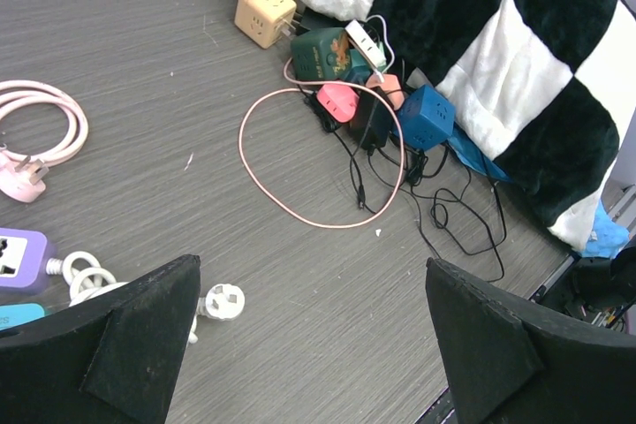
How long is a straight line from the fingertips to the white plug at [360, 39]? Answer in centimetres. 40.6 cm
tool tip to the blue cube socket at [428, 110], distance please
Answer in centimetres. 41.4 cm
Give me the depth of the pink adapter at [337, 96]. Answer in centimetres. 50.3 cm
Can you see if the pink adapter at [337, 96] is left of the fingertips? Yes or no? no
